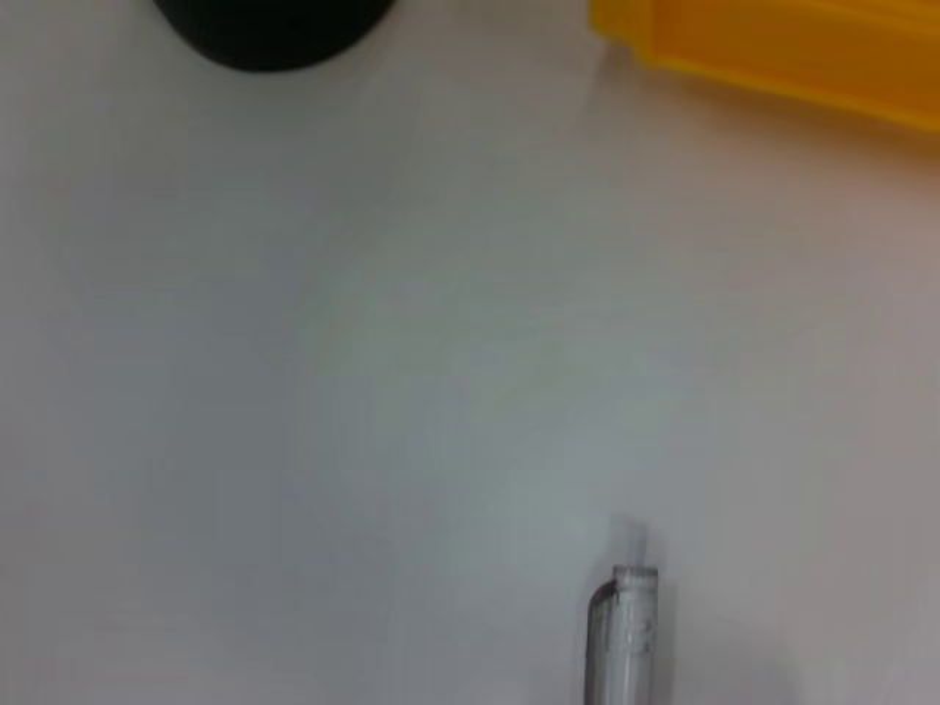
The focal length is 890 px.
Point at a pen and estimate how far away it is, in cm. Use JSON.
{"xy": [622, 639], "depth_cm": 20.8}
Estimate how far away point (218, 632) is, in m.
0.228
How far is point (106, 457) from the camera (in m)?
0.242
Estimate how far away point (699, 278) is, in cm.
23.3
